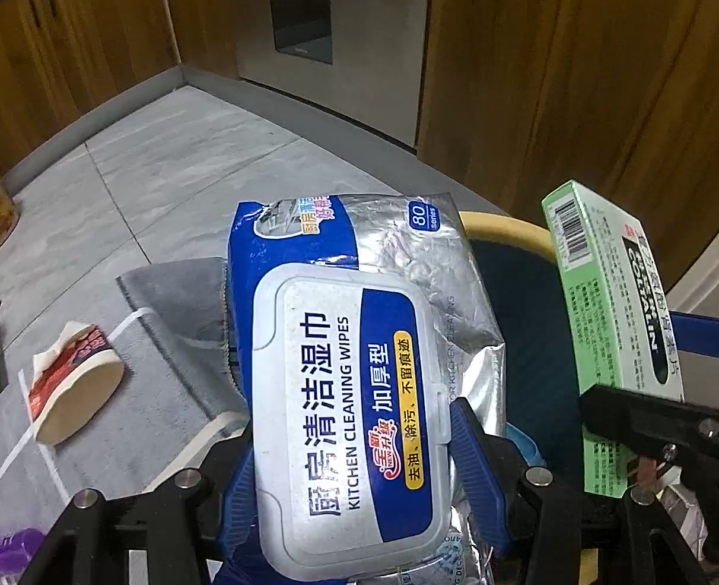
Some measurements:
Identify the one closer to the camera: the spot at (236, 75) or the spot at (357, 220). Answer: The spot at (357, 220) is the nearer one.
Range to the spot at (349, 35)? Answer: Close to 49.7 centimetres.
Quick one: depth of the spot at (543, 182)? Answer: About 42.3 centimetres.
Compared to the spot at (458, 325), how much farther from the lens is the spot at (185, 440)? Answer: I'd say 6.5 centimetres.
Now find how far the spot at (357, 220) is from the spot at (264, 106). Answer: 88.2 centimetres or so.
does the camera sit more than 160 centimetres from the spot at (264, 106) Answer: No.
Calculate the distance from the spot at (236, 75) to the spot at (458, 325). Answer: Roughly 100.3 centimetres in a straight line.
